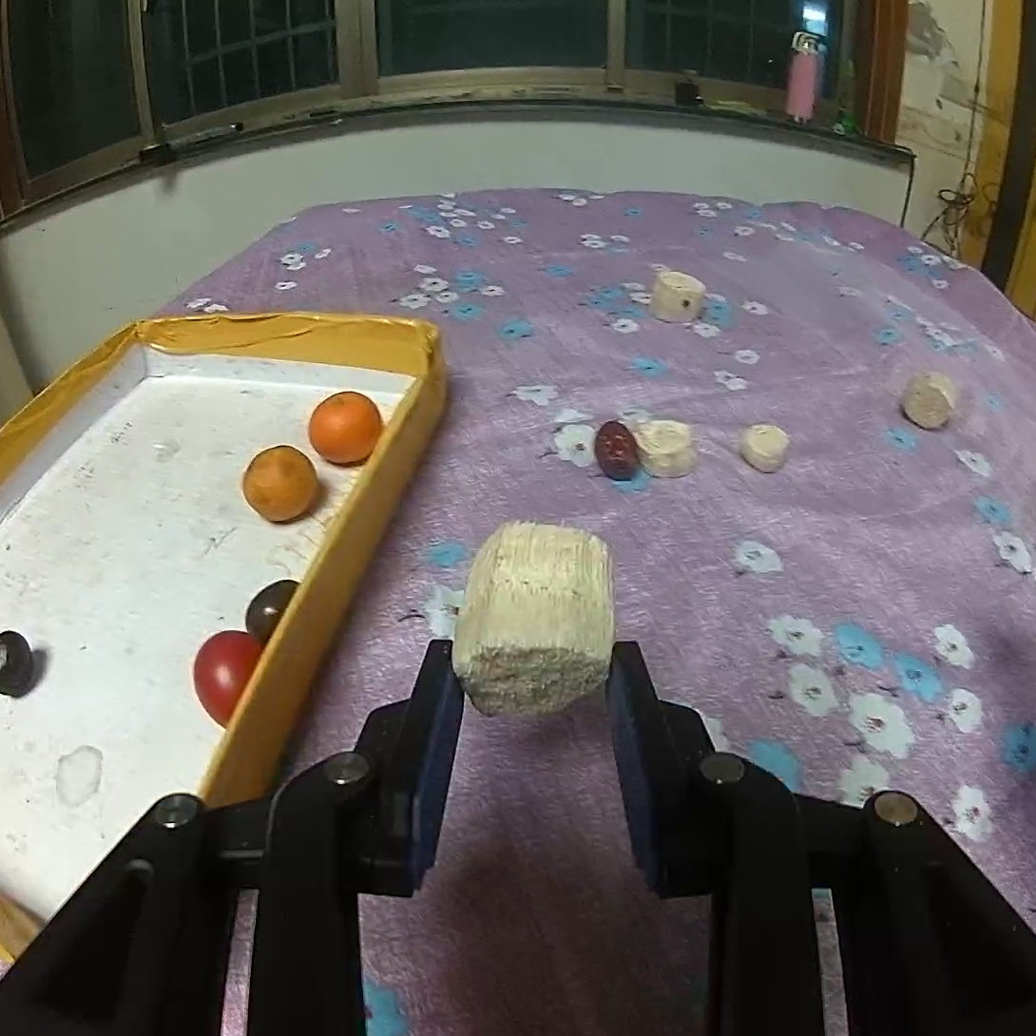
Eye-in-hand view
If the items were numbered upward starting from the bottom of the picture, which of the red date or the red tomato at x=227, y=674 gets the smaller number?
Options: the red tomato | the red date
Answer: the red tomato
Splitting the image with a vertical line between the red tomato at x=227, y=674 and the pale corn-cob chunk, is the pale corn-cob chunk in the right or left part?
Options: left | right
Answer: right
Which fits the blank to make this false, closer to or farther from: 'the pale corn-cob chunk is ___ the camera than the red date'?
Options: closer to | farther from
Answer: farther from
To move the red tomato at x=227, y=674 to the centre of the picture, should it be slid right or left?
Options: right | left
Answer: right
